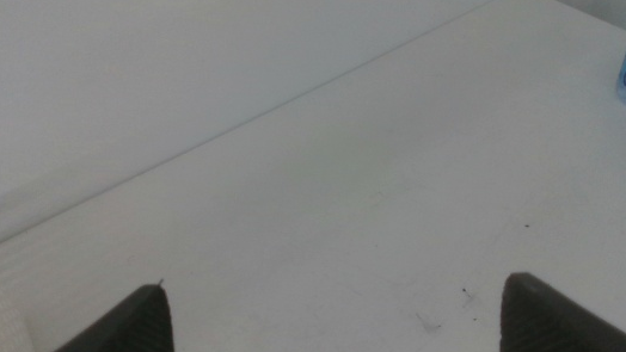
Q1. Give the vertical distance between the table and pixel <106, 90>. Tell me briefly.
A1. It's 0.126 m up.

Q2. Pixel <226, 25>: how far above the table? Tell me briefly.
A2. It's 0.142 m up.

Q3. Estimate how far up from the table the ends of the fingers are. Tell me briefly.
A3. I'd estimate 0.346 m.

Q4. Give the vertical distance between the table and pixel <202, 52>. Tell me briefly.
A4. It's 0.122 m up.

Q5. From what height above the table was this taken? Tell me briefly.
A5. The camera is at 0.452 m.

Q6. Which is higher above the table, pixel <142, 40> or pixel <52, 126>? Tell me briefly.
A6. It's pixel <142, 40>.

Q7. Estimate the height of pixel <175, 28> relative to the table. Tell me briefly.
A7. It's 0.162 m up.

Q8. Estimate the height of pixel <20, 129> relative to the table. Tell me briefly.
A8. Its height is 0.125 m.

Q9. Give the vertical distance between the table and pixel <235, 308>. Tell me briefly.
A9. Its height is 0.000 m.

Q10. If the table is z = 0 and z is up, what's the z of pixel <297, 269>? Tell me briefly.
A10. It's 0.000 m up.

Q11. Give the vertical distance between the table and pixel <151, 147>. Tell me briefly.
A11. Its height is 0.030 m.

